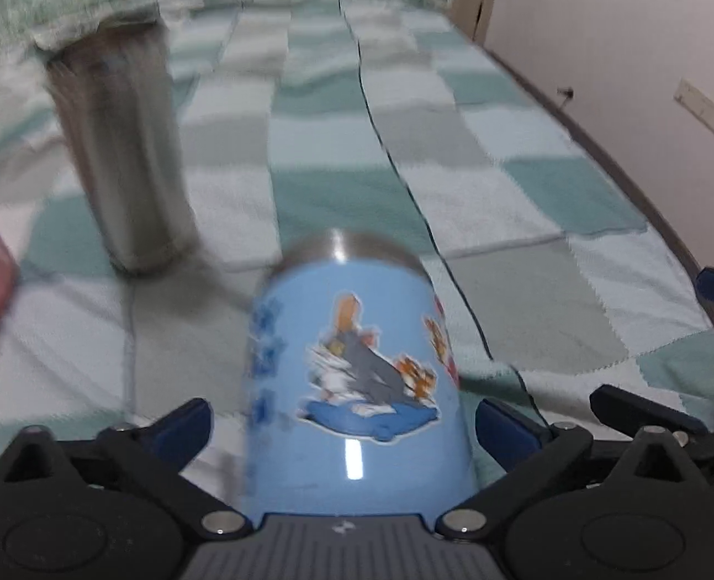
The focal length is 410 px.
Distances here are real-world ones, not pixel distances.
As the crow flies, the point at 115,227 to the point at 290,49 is 42.4 centimeters.
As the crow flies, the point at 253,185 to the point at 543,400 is 24.1 centimeters.
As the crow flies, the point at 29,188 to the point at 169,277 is 21.2 centimeters.
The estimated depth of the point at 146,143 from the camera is 17.3 centimeters.
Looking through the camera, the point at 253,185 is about 29.4 centimeters away.
